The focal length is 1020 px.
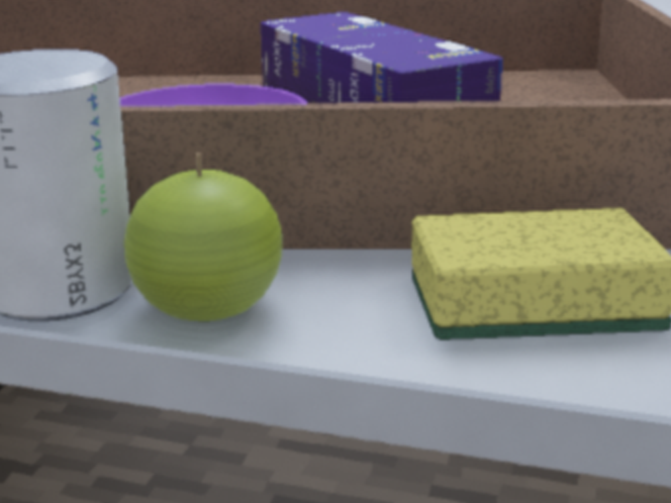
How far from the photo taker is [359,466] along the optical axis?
146.1 cm

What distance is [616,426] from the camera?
387 millimetres

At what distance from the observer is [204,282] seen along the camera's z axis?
42.0cm

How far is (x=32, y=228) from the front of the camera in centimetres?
43.2

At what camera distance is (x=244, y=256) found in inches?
16.67

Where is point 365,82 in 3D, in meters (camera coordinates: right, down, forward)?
(0.018, -0.106, 0.633)

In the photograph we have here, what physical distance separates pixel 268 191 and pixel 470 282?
135 mm

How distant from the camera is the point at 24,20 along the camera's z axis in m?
0.871

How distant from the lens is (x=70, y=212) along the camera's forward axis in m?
0.435

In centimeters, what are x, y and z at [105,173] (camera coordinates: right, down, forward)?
(-10.1, -3.5, 44.3)

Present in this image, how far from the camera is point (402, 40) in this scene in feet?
2.229

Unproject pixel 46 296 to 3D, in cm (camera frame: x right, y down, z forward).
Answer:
(-12.8, 2.0, 44.5)

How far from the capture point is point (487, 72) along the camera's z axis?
0.624 metres
